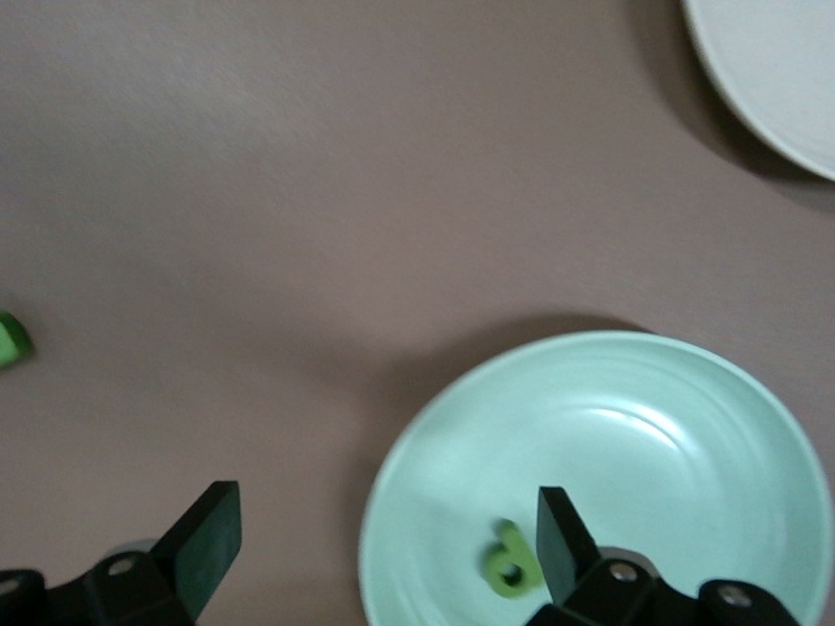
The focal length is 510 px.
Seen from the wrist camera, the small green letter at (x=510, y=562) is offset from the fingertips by 2.0 inches right.
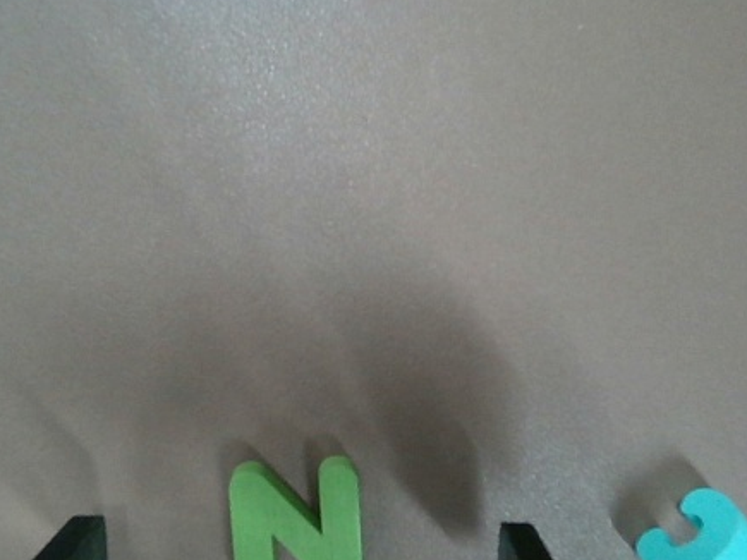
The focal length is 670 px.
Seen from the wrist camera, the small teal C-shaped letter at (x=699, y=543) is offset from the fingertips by 3.5 inches right.
